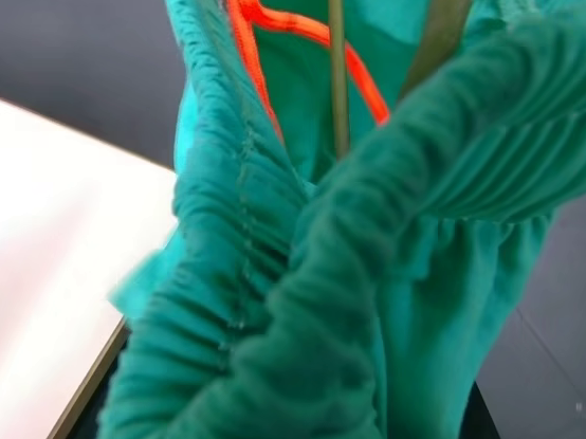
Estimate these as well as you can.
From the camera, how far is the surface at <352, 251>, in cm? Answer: Around 6.9 centimetres.
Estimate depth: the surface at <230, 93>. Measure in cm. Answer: About 8.7 centimetres from the camera.
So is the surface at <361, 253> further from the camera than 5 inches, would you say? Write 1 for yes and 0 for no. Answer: 0
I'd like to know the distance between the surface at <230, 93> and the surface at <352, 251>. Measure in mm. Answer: Somewhere around 43 millimetres.
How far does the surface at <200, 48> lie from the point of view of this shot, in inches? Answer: It's 3.7 inches away.
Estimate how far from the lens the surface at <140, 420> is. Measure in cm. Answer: About 6.2 centimetres from the camera.
